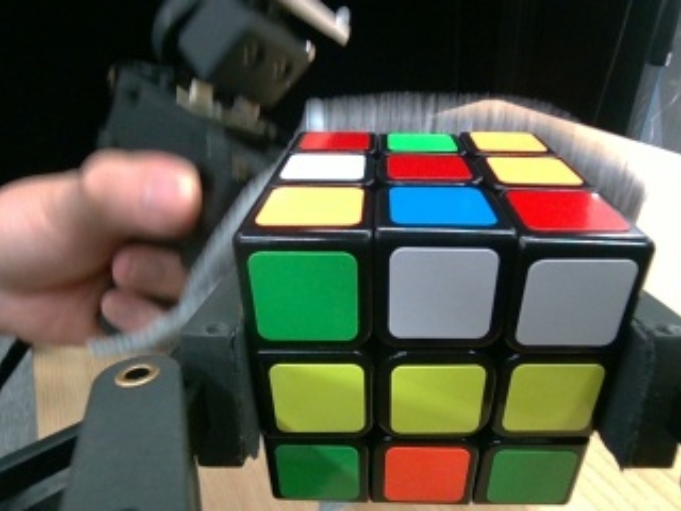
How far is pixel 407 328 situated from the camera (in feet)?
0.23

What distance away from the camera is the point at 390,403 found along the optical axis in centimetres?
7.8

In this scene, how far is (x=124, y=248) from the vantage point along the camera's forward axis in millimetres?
180

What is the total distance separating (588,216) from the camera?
6.9 cm

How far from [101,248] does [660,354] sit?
17.4 cm

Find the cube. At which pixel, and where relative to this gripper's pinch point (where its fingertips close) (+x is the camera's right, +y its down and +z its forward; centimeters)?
(430, 320), offset (-0.4, 0.4, -4.0)

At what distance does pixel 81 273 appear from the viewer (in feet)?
0.61

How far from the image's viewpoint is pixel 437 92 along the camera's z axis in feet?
4.49

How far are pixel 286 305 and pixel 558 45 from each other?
1452mm

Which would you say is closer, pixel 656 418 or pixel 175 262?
pixel 656 418

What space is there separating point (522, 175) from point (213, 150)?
101 millimetres

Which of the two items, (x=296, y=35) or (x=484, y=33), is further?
(x=484, y=33)

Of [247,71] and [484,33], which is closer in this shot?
[247,71]

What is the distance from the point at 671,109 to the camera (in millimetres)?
1536

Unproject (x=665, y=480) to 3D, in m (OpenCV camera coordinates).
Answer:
(0.146, 0.102, 0.195)

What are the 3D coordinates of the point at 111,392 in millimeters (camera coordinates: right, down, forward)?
(-30, 18, 64)

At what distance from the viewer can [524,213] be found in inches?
2.72
